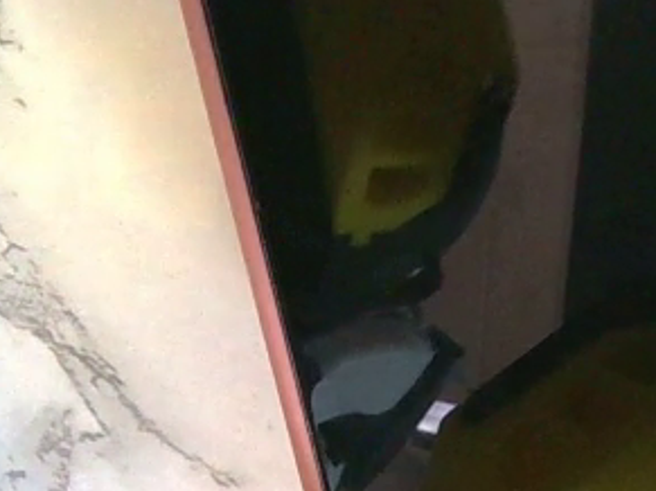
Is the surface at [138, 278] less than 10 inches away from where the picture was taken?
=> yep
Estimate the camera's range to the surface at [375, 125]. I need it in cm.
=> 7.6 centimeters
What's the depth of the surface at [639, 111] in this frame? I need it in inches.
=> 2.5 inches
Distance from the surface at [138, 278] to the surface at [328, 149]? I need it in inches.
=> 1.5 inches
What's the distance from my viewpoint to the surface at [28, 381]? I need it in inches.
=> 4.9 inches
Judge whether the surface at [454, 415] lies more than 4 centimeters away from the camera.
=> yep
